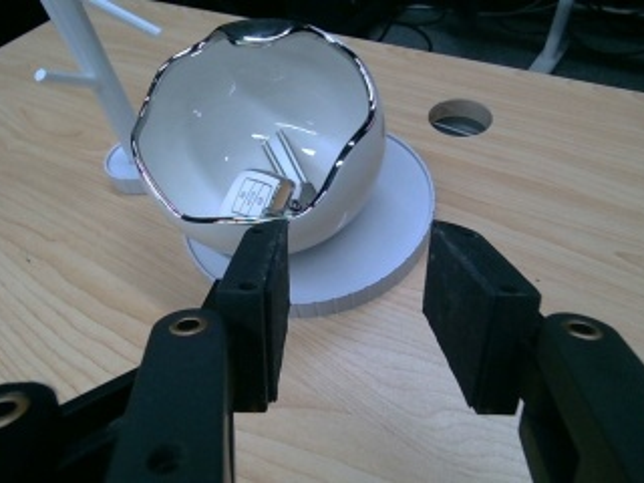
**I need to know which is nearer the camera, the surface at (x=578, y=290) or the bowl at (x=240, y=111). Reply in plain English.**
The surface at (x=578, y=290) sits closer.

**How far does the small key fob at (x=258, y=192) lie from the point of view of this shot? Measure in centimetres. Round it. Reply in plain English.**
About 24 centimeters.

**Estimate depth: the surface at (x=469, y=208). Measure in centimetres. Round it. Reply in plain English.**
29 centimeters.

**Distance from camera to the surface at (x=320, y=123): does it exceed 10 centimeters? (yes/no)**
Yes.

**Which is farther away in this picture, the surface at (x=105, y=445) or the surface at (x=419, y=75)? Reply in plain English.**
The surface at (x=419, y=75) is more distant.

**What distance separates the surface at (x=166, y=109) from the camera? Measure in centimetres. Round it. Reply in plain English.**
The surface at (x=166, y=109) sits about 25 centimeters away.

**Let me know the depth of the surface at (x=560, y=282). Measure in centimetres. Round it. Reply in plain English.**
Close to 25 centimeters.

